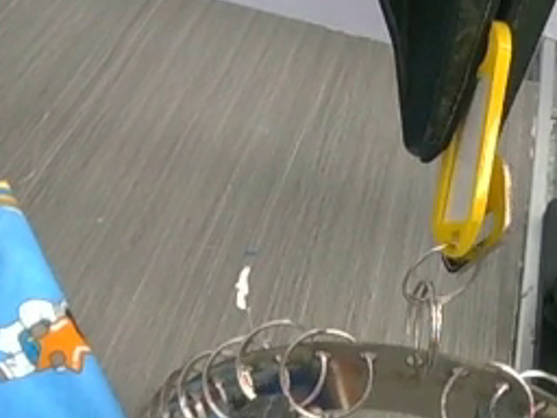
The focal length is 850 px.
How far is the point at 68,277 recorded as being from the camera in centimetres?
46.4

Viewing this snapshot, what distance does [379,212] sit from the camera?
52.7 centimetres

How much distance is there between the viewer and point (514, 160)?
582mm

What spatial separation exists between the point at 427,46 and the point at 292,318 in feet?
0.94

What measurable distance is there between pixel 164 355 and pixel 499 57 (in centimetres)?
29.6

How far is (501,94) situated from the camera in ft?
0.57

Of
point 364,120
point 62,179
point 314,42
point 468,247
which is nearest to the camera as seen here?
point 468,247

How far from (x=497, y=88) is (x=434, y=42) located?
0.060 ft

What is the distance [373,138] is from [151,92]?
15.0cm

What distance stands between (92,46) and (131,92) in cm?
5.7

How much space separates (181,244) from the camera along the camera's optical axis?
0.49 meters

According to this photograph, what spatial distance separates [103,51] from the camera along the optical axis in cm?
62.1

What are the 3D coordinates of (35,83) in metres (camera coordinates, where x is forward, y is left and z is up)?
(0.586, 0.153, 0.078)

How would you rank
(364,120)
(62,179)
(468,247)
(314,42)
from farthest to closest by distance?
(314,42) > (364,120) > (62,179) > (468,247)

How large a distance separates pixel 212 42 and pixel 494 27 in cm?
48.7

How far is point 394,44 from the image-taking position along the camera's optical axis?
0.20 metres

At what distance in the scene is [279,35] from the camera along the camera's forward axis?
66.3cm

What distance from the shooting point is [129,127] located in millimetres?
564

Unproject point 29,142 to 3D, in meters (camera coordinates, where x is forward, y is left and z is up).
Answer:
(0.543, 0.147, 0.038)

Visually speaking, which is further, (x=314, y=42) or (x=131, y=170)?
(x=314, y=42)

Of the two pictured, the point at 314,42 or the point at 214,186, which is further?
the point at 314,42

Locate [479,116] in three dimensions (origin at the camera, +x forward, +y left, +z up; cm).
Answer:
(17.5, -4.1, 1.9)
